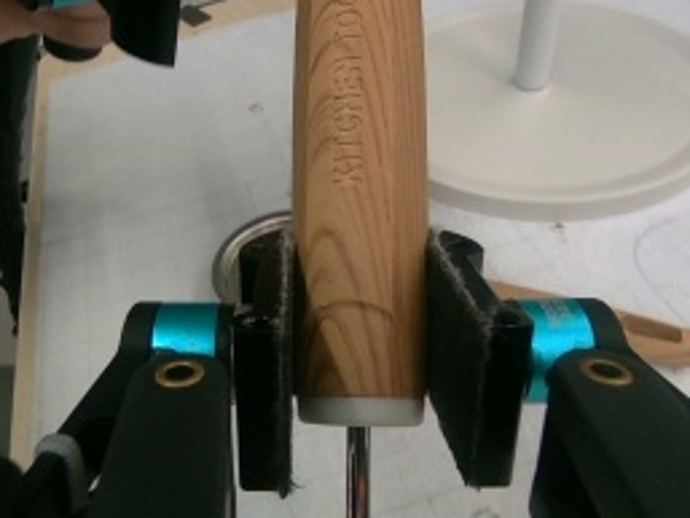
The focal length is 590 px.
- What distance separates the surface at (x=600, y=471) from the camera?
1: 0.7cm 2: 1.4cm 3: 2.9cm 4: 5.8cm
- 4
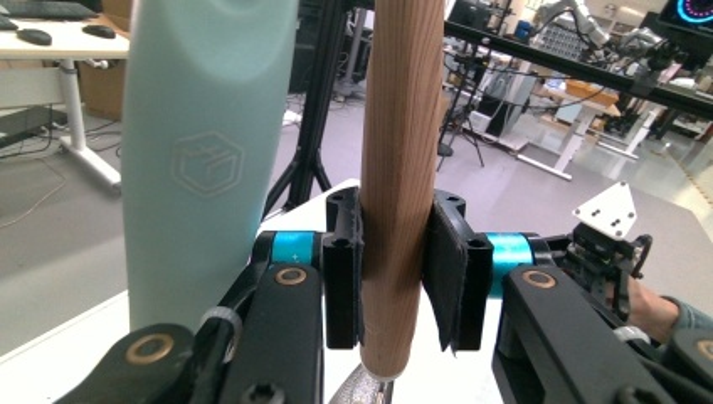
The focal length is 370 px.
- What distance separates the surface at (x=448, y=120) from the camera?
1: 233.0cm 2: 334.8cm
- 2
